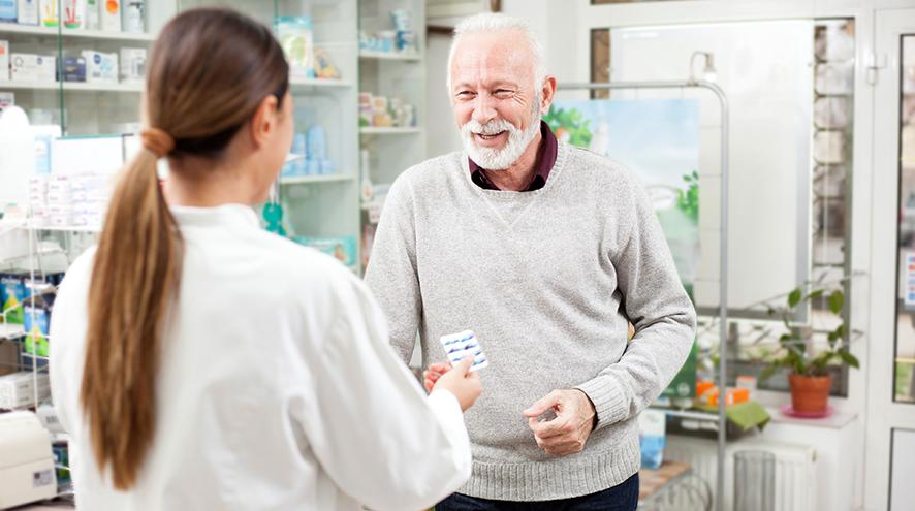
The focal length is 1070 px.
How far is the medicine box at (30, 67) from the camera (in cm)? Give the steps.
Edge pixels: (10, 66), (56, 68)
Physical span ≈ 12.6 cm
Span in the image = √((56 − 10)² + (68 − 66)²) = 46 px
Distance from the camera = focal length × physical span ÷ span in the image = 1070 × 12.6 ÷ 46 = 293.1 cm
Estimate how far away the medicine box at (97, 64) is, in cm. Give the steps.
Edge pixels: (81, 54), (117, 54)
Physical span ≈ 10.7 cm
Span in the image = 117 − 81 = 36 px
Distance from the camera = focal length × physical span ÷ span in the image = 1070 × 10.7 ÷ 36 = 318.0 cm
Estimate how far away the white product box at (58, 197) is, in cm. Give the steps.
Edge pixels: (46, 201), (72, 200)
Physical span ≈ 6.3 cm
Span in the image = √((72 − 46)² + (201 − 200)²) = 26 px
Distance from the camera = focal length × physical span ÷ span in the image = 1070 × 6.3 ÷ 26 = 259.3 cm
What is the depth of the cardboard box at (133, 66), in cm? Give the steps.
Edge pixels: (132, 47), (132, 81)
Physical span ≈ 10.1 cm
Span in the image = 81 − 47 = 34 px
Distance from the camera = focal length × physical span ÷ span in the image = 1070 × 10.1 ÷ 34 = 317.9 cm
